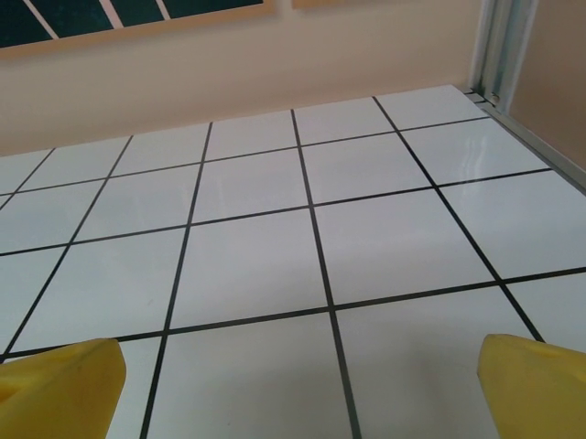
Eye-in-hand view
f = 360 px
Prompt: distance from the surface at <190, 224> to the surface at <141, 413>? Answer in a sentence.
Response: The vector from the surface at <190, 224> to the surface at <141, 413> has a length of 14.8 centimeters.

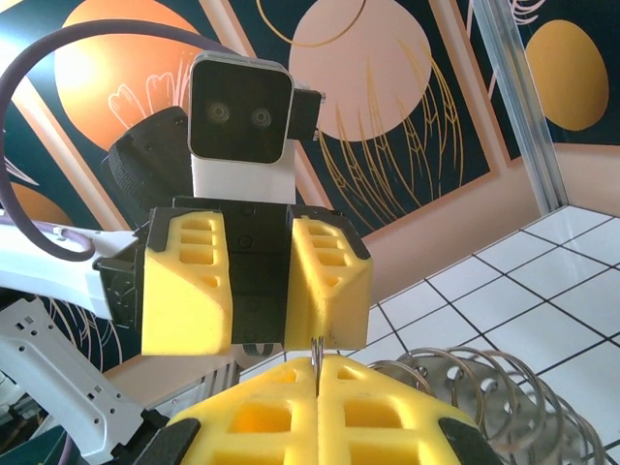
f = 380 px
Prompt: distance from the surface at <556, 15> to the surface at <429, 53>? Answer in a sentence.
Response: The vector from the surface at <556, 15> to the surface at <429, 53> has a length of 19.0 centimeters.

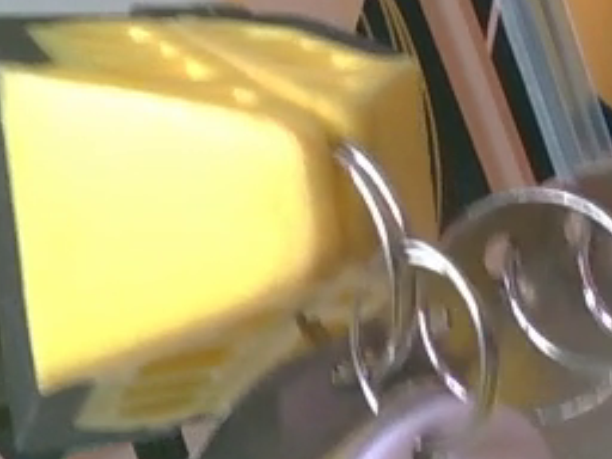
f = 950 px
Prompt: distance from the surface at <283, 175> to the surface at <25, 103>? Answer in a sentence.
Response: The vector from the surface at <283, 175> to the surface at <25, 103> has a length of 3.0 centimeters.

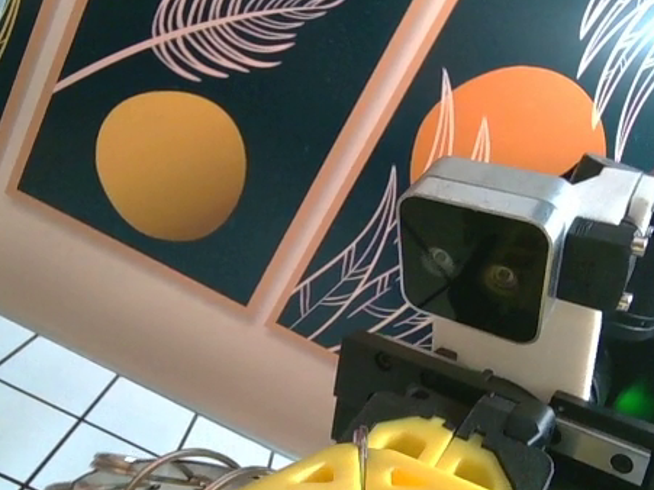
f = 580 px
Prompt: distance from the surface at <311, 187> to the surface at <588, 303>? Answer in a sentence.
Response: The vector from the surface at <311, 187> to the surface at <588, 303> has a length of 54.8 centimeters.

